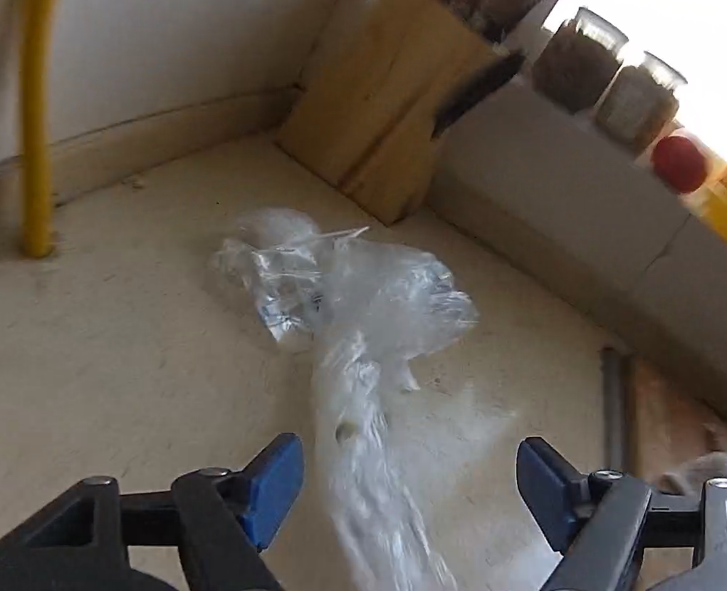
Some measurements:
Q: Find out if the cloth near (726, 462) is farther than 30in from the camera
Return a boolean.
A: false
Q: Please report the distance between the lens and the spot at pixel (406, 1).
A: 16.8in or so.
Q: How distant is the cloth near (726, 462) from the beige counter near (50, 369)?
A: It comes to 19.2in.
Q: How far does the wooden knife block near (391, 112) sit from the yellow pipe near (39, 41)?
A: 12.8in or so.
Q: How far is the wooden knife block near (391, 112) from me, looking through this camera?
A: Somewhere near 18.6in.
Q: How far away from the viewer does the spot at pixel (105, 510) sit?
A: Around 3.1in.
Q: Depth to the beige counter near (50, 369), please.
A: I'd estimate 9.2in.
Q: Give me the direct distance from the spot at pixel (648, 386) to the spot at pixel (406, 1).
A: The distance is about 16.8in.
